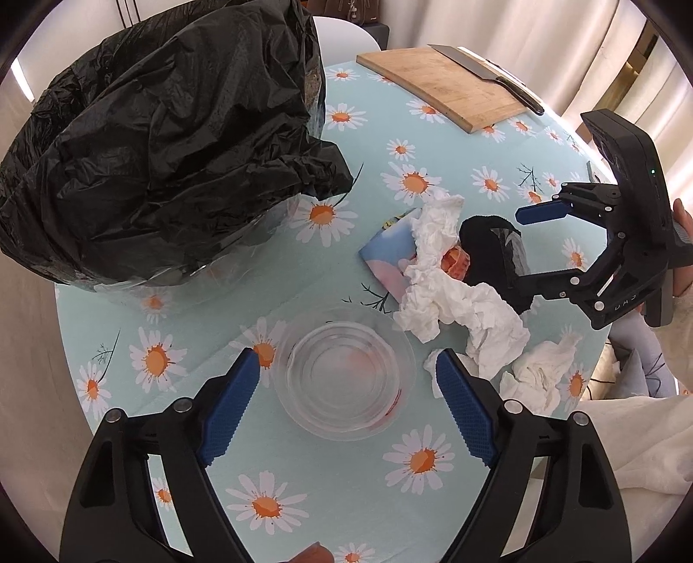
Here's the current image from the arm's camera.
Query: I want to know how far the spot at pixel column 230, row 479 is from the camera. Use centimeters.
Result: The spot at pixel column 230, row 479 sits about 15.6 cm away.
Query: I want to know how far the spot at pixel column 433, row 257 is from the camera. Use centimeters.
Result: The spot at pixel column 433, row 257 sits about 18.3 cm away.
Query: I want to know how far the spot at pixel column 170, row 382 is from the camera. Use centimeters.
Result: The spot at pixel column 170, row 382 sits about 17.8 cm away.
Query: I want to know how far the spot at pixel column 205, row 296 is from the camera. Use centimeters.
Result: The spot at pixel column 205, row 296 sits about 20.6 cm away.
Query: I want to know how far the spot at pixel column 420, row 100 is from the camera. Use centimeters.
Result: The spot at pixel column 420, row 100 sits about 32.2 cm away.
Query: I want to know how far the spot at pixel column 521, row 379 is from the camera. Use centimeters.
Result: The spot at pixel column 521, row 379 sits about 17.1 cm away.
